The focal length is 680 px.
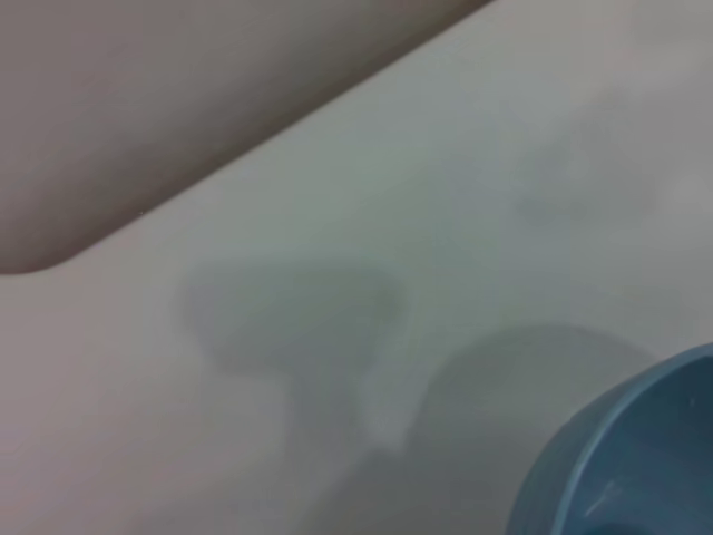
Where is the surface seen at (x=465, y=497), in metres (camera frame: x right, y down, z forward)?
(0.050, 0.097, 0.293)

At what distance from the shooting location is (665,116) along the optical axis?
1.193 ft

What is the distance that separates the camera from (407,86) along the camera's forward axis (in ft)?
1.263

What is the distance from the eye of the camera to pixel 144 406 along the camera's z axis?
0.320m

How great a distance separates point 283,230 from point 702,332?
205 millimetres

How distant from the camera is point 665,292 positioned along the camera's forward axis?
1.059 feet

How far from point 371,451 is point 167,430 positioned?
3.70 inches

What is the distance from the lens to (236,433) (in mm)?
310

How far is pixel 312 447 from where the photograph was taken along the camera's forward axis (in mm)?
305

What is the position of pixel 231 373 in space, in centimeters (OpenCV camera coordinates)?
(-5.6, 4.9, 32.3)

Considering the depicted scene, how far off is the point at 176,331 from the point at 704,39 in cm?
33.0

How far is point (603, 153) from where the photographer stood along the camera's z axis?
357mm

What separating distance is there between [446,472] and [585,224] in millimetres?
141

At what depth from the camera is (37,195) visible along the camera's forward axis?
13.85 inches

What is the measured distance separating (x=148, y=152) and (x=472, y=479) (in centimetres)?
24.2

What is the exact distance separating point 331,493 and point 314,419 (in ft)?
0.108

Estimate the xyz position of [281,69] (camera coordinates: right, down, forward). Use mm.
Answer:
(-39, -117, 396)

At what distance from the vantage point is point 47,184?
0.350 metres
